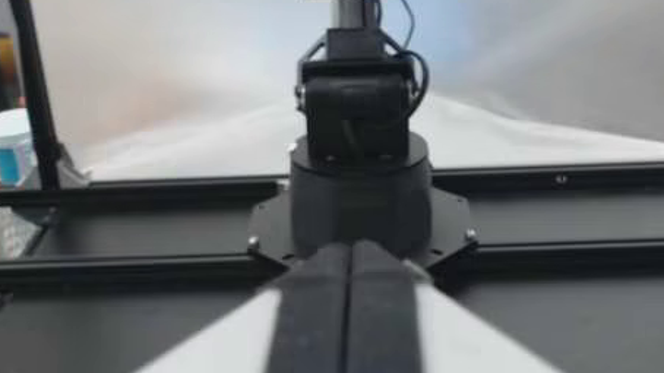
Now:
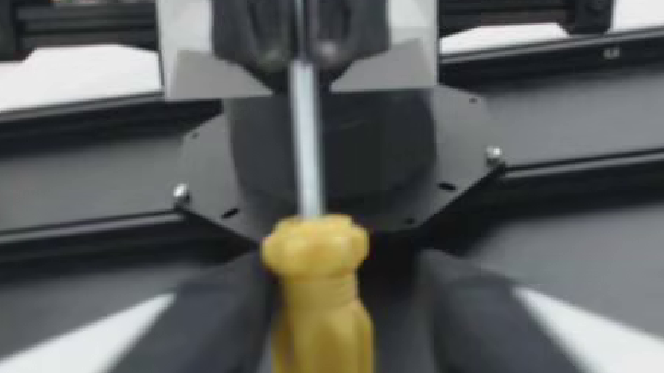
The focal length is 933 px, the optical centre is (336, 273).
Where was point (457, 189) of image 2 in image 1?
[443, 254]
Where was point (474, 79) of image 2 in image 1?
[463, 189]
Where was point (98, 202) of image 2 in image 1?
[187, 247]
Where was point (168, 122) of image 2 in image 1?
[239, 198]
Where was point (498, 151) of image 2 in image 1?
[473, 232]
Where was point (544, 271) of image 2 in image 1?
[498, 310]
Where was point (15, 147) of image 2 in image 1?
[122, 207]
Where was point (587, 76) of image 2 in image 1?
[543, 193]
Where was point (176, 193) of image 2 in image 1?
[250, 241]
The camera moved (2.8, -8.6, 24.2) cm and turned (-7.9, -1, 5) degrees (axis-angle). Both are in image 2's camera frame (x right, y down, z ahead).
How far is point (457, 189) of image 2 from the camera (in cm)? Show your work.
In image 1: (443, 254)
Lens distortion: small
With the camera's turn undone = (443, 254) rotated by (7.9, 1, -5) degrees = (453, 114)
Disparity in y = 114 − 189 = -75 px
Pixels from centre = 114 − 273 = -159 px
Depth = (focal length × move down − pixels from centre × move ahead) / disparity = (933 × (-8.6) − (-159) × 24.2) / (-75) = (-8023.8 − (-3847.8)) / (-75) = -4176 / (-75) = 55.7 cm
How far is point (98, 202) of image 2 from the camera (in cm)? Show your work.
In image 1: (187, 247)
Lens distortion: small
With the camera's turn undone = (187, 247) rotated by (7.9, 1, -5) degrees = (195, 130)
Disparity in x = 195 − 98 = 97 px
Pixels from centre = 195 − 336 = -141 px
Depth = (focal length × move right − pixels from centre × move ahead) / disparity = (933 × 2.8 − (-141) × 24.2) / 97 = (2612.4 − (-3412.2)) / 97 = 6024.6 / 97 = 62.1 cm
